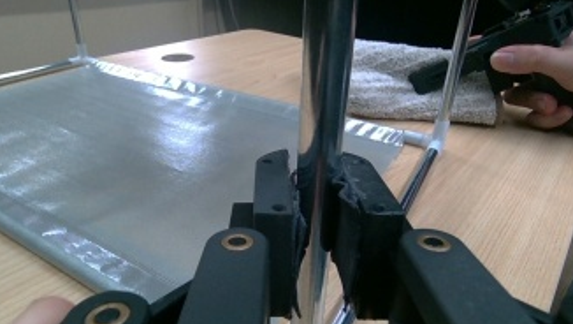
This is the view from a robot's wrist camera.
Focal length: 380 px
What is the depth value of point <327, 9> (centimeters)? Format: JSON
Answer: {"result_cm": 7.5}
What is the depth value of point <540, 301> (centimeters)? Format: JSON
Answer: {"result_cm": 19.6}
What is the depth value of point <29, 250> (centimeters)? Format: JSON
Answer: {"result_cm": 21.0}
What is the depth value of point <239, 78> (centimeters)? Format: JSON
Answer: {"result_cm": 49.8}
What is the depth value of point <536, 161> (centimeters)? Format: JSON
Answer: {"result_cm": 33.1}
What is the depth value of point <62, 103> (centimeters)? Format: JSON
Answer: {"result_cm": 40.3}
